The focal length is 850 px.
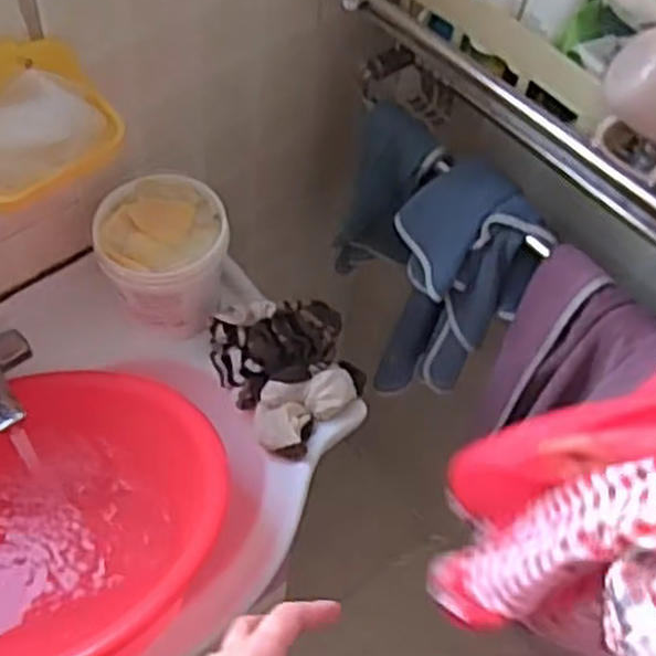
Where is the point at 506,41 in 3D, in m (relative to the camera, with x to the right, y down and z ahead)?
(0.139, -0.234, 0.776)

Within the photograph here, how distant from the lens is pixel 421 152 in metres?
0.890

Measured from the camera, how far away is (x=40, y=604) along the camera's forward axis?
71.3cm

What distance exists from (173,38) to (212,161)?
17.3 centimetres

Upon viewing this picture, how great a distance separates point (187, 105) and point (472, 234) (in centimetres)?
29.8

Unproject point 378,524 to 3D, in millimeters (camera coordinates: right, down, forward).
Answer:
(74, 321, 1393)

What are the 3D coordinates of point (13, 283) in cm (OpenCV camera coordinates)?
(-31.8, -4.6, 81.9)

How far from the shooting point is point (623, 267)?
912mm

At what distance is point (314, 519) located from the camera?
1.399 metres

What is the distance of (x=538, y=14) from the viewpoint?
2.464 feet

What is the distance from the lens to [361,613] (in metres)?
1.379

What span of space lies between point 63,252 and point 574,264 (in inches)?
18.96

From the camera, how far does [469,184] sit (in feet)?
2.788

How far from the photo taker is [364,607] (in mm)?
1381

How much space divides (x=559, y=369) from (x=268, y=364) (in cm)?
27.2

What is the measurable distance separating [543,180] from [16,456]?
0.606 metres

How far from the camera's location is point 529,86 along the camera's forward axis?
2.534 feet
